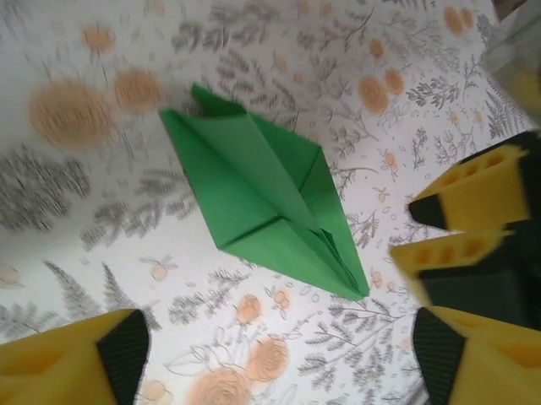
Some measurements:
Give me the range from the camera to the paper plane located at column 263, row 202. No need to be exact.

Around 24 cm.

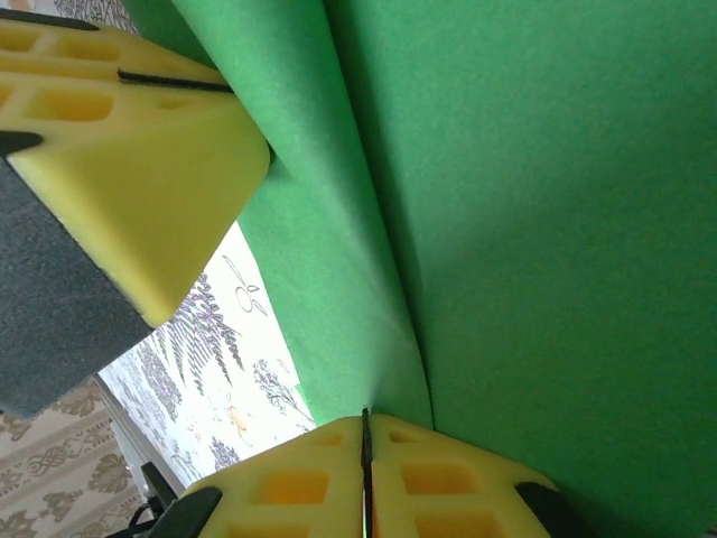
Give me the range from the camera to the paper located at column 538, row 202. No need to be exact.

Around 5 cm.

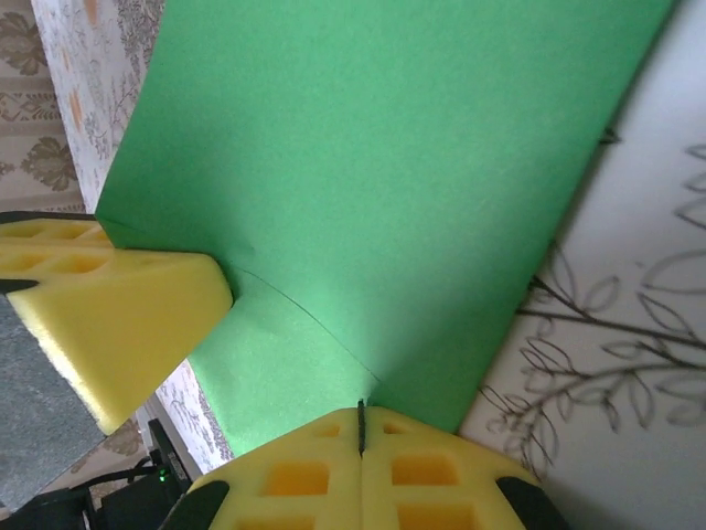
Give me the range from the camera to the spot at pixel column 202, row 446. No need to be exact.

Around 29 cm.

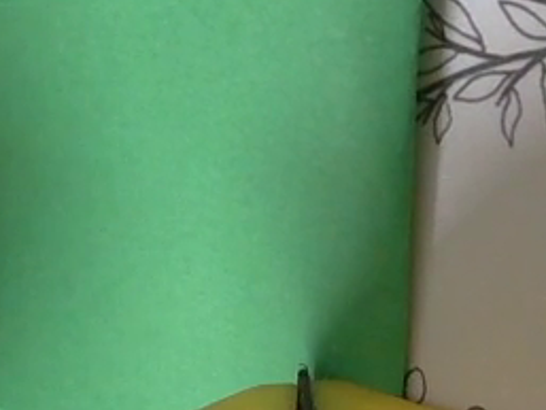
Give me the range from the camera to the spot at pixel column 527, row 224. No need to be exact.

Around 7 cm.

